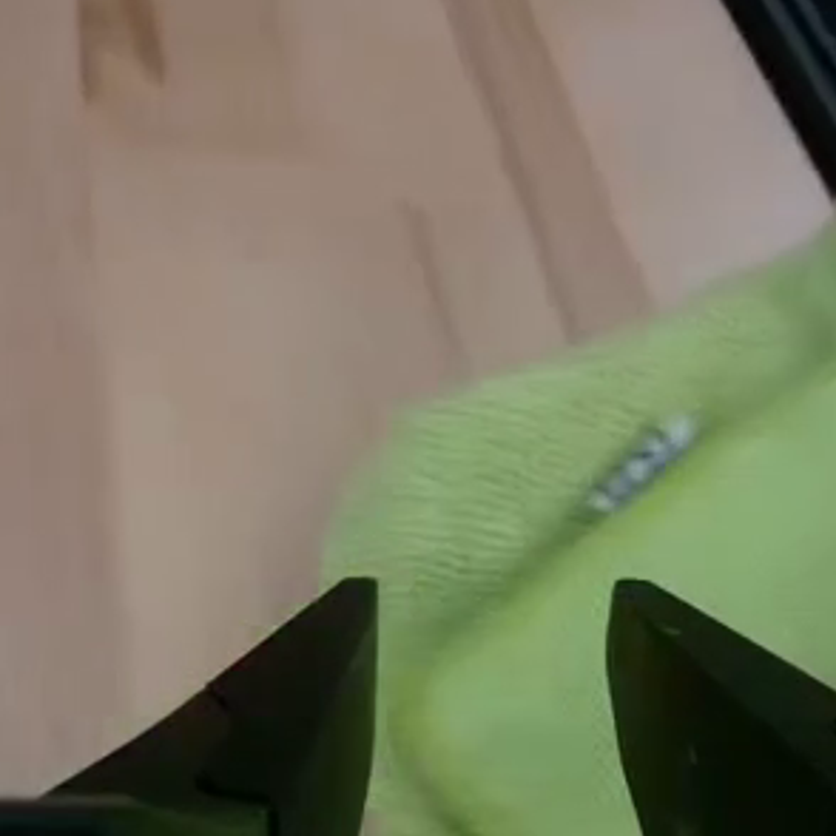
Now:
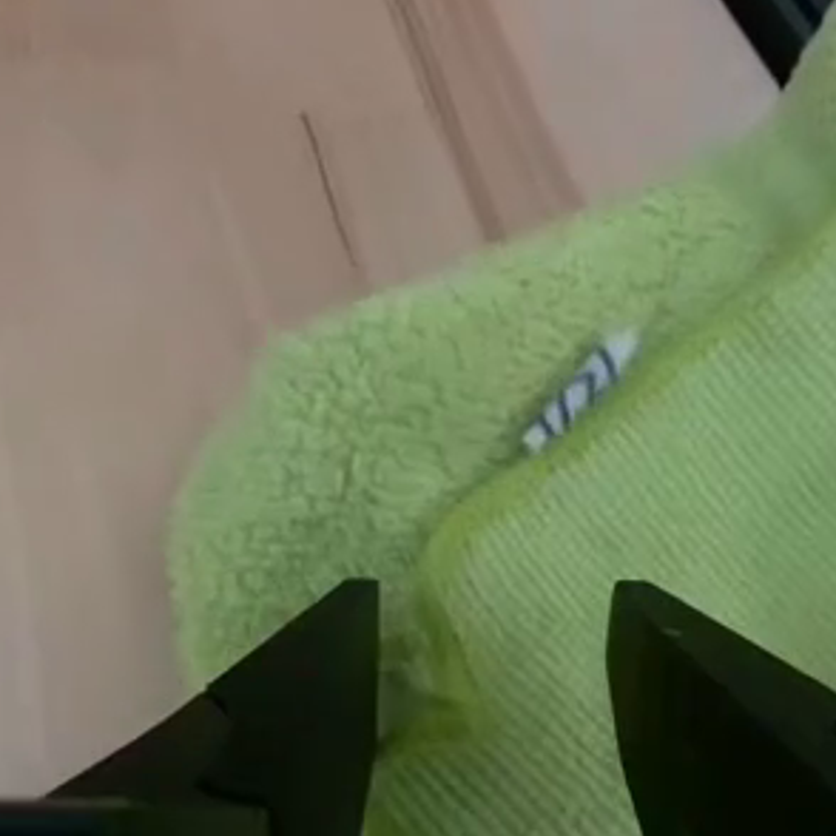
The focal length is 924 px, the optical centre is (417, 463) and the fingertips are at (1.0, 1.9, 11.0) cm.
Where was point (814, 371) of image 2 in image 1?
out of view
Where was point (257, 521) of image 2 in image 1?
[379, 555]
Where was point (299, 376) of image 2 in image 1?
[415, 438]
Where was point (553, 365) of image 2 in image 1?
[620, 441]
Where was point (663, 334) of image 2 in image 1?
[713, 422]
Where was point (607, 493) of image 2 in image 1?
[660, 551]
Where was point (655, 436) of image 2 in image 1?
[703, 507]
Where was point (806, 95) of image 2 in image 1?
out of view
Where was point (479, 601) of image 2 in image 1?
[552, 635]
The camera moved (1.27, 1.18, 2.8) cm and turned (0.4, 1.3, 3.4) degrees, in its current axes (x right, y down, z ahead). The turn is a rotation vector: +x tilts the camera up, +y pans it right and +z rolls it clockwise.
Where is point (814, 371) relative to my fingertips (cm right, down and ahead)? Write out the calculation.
Same point in image 1: out of view, so can't triangulate
Depth: about 13.9 cm
Right of the camera = (x - centre x) * depth / focal length = (814 - 417) * 13.9 / 924 = 6.0 cm
Down from the camera = (y - centre y) * depth / focal length = (371 - 463) * 13.9 / 924 = -1.4 cm
From the fingertips = (right, down, depth) - fingertips = (6.0, -1.4, 13.9) - (1.0, 1.9, 11.0) = (5.0, -3.3, 2.9) cm
Between the fingers? no
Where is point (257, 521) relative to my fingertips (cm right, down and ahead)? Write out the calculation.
Same point in image 1: (379, 555)
Lens distortion: small
With the camera's turn undone = (379, 555) rotated by (-0.4, -1.3, -3.4) degrees = (364, 564)
Disparity in x = 364 - 257 = 107 px
Pixels from centre = 364 - 417 = -53 px
Depth = (focal length * move right - pixels from centre * move ahead) / disparity = (924 * 1.27 - (-53) * 2.8) / 107 = (1173.48 - (-148.4)) / 107 = 1321.88 / 107 = 12.4 cm
Right of the camera = (x - centre x) * depth / focal length = (257 - 417) * 12.4 / 924 = -2.1 cm
Down from the camera = (y - centre y) * depth / focal length = (521 - 463) * 12.4 / 924 = 0.8 cm
From the fingertips = (right, down, depth) - fingertips = (-2.1, 0.8, 12.4) - (1.0, 1.9, 11.0) = (-3.1, -1.1, 1.4) cm
Between the fingers? no
